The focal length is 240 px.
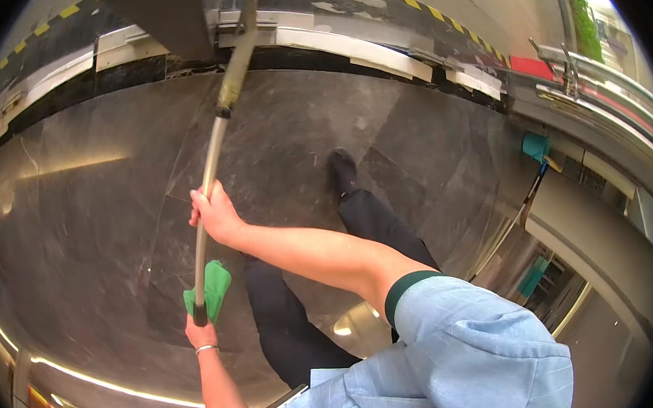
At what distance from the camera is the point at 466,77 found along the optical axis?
93.9cm

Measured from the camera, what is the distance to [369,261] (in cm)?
28.9

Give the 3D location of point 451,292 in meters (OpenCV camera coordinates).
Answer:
(0.128, 0.088, 0.203)

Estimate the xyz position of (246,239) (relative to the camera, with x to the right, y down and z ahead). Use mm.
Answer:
(-124, 54, 349)

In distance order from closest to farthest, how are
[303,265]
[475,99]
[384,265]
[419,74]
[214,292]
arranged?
[384,265] → [303,265] → [214,292] → [419,74] → [475,99]

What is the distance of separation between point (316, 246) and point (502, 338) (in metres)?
0.252

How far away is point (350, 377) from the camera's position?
0.244m

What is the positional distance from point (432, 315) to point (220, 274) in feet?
2.162

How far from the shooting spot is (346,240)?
0.321 metres

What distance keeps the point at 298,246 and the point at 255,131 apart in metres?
0.507

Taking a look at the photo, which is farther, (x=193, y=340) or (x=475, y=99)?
(x=475, y=99)

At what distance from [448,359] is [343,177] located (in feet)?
2.588

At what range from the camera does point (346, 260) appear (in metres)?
0.304

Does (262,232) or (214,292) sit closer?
(262,232)

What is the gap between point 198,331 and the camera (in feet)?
1.531

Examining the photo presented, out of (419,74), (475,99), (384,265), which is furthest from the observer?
(475,99)

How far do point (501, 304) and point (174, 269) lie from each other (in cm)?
100.8

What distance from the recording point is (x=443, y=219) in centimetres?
135.2

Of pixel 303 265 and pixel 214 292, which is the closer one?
pixel 303 265

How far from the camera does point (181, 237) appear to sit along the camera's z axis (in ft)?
2.398

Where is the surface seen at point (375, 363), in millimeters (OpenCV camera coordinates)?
(64, 203, 247)

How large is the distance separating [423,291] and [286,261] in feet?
0.652

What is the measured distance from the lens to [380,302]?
0.881 ft
